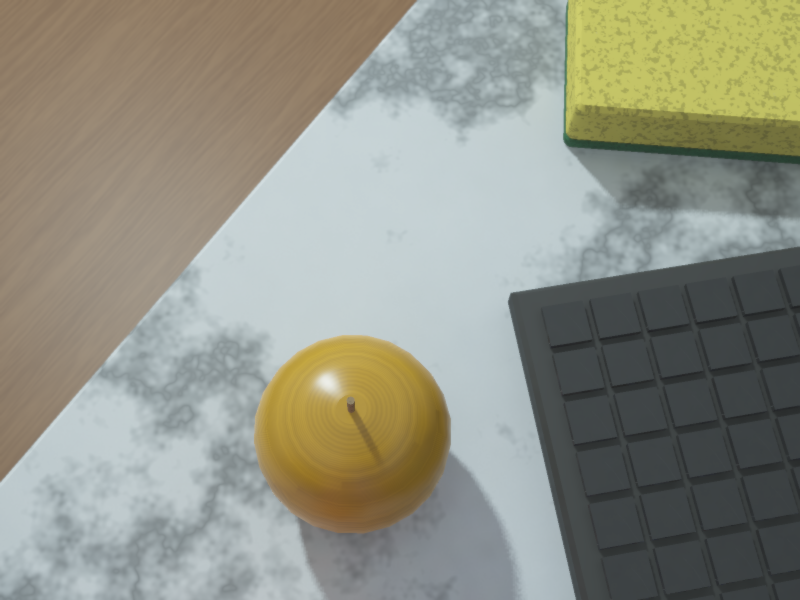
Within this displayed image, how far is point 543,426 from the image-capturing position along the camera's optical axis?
15.74 inches

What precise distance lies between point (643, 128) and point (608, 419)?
122mm

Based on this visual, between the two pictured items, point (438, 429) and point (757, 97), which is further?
point (757, 97)

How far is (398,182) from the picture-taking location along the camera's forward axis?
0.449 meters

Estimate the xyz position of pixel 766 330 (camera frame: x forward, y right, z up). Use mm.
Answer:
(411, 139, -12)

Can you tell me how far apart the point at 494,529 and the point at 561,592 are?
3.2cm

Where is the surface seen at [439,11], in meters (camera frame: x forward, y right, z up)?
(0.479, 0.017, 0.128)

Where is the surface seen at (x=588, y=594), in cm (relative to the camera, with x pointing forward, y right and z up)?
(37.7, 6.6, -10.2)

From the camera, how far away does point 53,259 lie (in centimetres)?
125.0

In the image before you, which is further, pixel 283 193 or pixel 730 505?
pixel 283 193

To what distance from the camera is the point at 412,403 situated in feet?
1.164

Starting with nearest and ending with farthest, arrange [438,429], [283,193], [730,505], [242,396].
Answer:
[438,429] → [730,505] → [242,396] → [283,193]

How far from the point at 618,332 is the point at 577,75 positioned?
0.347 ft

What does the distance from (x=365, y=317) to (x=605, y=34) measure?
15.1 centimetres

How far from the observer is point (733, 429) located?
0.396m

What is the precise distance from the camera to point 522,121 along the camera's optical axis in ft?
1.510

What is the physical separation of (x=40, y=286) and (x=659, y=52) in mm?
956

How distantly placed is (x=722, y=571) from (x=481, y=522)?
0.282 feet

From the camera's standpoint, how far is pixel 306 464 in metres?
0.348

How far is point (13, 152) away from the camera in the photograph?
51.11 inches

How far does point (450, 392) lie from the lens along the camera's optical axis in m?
0.417

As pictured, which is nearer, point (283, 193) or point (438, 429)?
point (438, 429)

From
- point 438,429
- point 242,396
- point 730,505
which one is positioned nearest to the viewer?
point 438,429
